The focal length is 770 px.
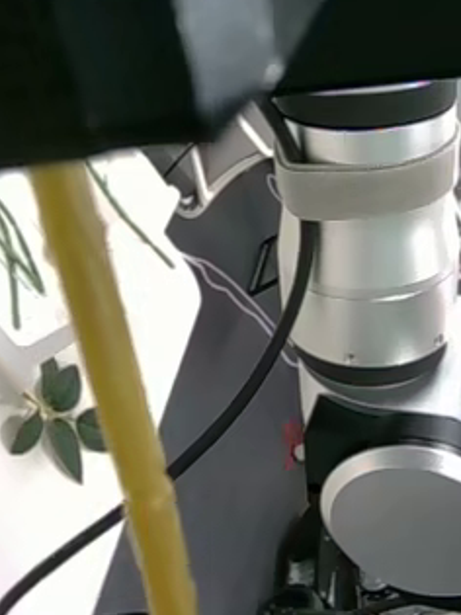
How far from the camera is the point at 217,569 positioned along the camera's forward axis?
2.14m

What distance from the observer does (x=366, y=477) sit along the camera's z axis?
0.29m

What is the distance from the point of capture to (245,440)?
259.1 centimetres

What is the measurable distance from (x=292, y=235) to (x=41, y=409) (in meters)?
0.44

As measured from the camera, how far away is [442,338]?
0.30 meters

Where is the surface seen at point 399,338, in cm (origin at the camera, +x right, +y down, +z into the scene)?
(6.4, 1.2, 29.1)

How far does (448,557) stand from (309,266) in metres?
0.13

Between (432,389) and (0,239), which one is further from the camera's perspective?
(0,239)

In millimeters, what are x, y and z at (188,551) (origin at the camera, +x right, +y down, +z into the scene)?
(-110, 641, 2067)

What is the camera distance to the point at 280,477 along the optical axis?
2681 mm

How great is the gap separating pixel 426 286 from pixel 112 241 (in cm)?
50.7

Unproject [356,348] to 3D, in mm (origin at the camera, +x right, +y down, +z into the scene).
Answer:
(48, 15, 294)

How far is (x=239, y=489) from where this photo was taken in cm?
241.9

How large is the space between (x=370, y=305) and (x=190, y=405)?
2.17m

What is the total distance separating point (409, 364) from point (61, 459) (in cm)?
43.2

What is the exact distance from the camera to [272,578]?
2.35m

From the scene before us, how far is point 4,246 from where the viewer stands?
70.3 cm

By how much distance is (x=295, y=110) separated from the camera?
9.64 inches

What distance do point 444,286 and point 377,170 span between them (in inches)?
2.48
